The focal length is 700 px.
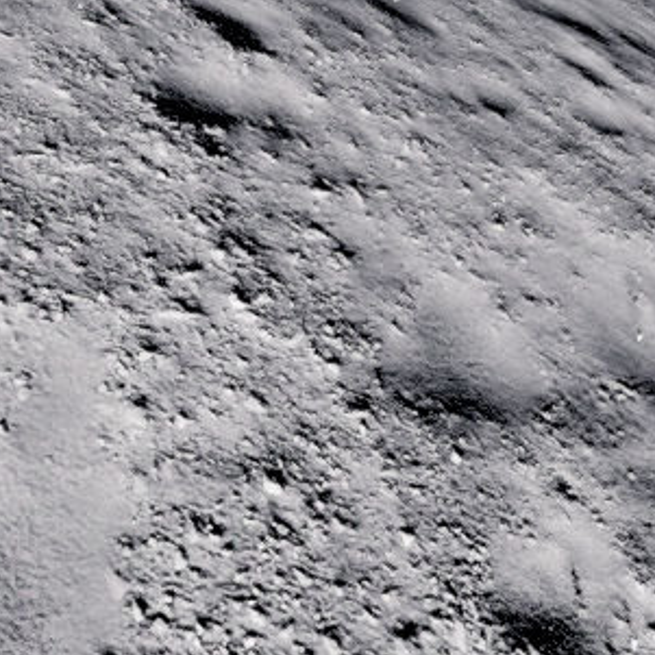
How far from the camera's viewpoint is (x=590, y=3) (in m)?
8.57

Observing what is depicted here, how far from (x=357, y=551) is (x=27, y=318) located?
1.65 metres

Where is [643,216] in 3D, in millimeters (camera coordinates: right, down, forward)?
(2581, -921, 5547)

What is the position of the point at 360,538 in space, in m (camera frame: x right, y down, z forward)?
(0.14, 0.85, 3.00)

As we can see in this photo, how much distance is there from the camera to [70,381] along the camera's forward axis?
2.83 meters

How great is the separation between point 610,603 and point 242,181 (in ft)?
9.13

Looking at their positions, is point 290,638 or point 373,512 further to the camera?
point 373,512

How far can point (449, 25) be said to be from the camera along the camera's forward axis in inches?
248

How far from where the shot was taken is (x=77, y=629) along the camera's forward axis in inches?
95.7

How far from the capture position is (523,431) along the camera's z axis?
145 inches

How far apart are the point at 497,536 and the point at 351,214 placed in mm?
1904

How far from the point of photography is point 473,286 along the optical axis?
4161 mm

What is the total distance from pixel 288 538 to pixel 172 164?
2025 millimetres

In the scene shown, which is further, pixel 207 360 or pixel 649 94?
pixel 649 94

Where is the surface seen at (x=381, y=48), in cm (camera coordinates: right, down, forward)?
(44, -228, 543)

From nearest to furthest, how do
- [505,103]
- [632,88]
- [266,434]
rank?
[266,434] < [505,103] < [632,88]

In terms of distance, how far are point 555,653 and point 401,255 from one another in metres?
2.09

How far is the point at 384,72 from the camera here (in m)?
5.20

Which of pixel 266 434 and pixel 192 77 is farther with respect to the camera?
pixel 192 77

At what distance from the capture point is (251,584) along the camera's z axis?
2734 millimetres

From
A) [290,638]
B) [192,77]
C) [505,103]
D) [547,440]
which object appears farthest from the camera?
[505,103]

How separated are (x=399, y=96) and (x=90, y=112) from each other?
237 centimetres

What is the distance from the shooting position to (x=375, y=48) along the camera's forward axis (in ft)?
17.7
